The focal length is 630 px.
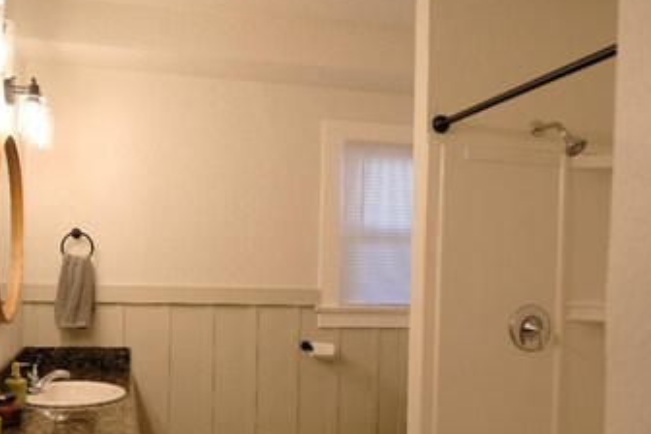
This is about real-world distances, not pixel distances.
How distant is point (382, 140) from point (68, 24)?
171 cm

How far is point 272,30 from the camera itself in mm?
3163

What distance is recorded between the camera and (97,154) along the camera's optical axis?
10.5 feet

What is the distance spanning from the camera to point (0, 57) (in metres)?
1.82

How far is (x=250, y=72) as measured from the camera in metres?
3.29

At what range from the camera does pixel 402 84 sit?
138 inches

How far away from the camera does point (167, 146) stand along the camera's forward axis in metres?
3.30

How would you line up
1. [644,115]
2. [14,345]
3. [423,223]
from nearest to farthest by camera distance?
[644,115], [423,223], [14,345]

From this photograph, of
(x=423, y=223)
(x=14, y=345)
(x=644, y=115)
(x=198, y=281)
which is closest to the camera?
(x=644, y=115)

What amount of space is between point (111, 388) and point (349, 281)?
1.47 meters

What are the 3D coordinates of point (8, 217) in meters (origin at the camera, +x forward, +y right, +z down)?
(2.70, -1.40, 0.01)

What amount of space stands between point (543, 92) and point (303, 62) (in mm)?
1228

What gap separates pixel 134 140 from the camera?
3.25 m

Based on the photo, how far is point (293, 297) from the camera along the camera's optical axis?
3396 mm

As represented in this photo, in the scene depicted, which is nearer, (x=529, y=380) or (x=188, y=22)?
(x=529, y=380)

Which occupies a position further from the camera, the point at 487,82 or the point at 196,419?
the point at 196,419

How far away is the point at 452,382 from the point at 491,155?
82 cm

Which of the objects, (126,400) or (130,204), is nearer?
(126,400)

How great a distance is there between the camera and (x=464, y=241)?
2274 mm

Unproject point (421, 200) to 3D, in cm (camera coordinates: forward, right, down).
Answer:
(231, 34, -5)

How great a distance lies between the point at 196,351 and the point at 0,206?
123cm

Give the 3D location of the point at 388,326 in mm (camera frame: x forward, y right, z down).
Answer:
(3539, 352, 629)

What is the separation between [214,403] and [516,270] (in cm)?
177
